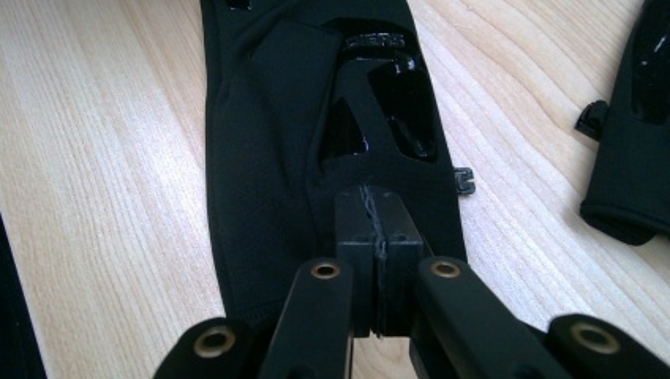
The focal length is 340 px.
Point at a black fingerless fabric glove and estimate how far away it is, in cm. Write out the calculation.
Pixel: (324, 125)
Opposite edges: (207, 166), (441, 133)
Apparent size = √((441 - 207)² + (166 - 133)²) = 236 px
Physical size ≈ 9.7 cm
Distance from the camera = focal length · physical size / apparent size = 340 · 9.7 / 236 = 14.0 cm
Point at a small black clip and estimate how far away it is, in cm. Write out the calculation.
Pixel: (591, 119)
Opposite edges: (586, 135), (603, 101)
Apparent size = √((603 - 586)² + (135 - 101)²) = 38 px
Physical size ≈ 1.5 cm
Distance from the camera = focal length · physical size / apparent size = 340 · 1.5 / 38 = 13.4 cm
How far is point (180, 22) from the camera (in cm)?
17.3
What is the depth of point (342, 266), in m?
0.072
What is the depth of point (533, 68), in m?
0.159
